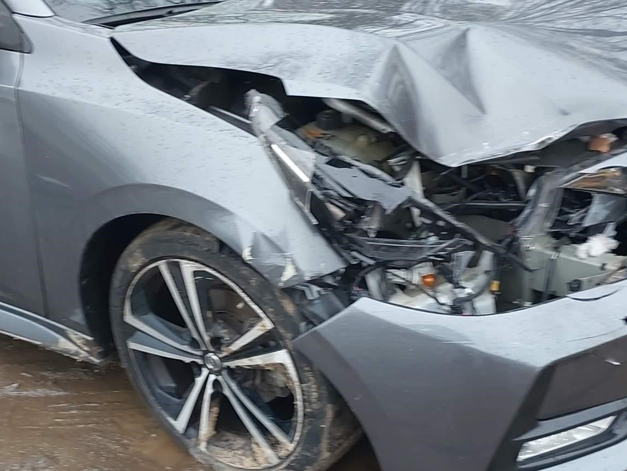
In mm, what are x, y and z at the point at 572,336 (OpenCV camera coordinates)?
(549, 216, 2626)

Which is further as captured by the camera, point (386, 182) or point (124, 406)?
point (124, 406)

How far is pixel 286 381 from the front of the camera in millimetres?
3054

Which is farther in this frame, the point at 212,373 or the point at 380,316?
the point at 212,373

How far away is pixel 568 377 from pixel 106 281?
1.37m

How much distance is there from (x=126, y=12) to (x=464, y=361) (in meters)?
1.40

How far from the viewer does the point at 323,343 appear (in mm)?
2787

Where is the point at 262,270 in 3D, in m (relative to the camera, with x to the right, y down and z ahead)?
(-0.12, 0.08, 2.85)

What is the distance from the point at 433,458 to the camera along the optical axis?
2792 millimetres

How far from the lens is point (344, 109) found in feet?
9.75

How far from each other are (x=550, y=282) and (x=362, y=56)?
0.71m

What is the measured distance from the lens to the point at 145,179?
302cm

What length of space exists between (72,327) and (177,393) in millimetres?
361

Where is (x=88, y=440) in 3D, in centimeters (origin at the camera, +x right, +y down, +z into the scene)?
(-68, 61, 358)

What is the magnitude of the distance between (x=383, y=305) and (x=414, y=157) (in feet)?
1.50

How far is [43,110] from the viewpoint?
10.4 ft

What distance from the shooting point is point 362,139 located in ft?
10.0

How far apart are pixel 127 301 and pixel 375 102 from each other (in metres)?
0.93

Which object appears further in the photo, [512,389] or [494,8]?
[494,8]

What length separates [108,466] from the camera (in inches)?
136

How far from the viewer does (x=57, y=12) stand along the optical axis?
3.26 meters
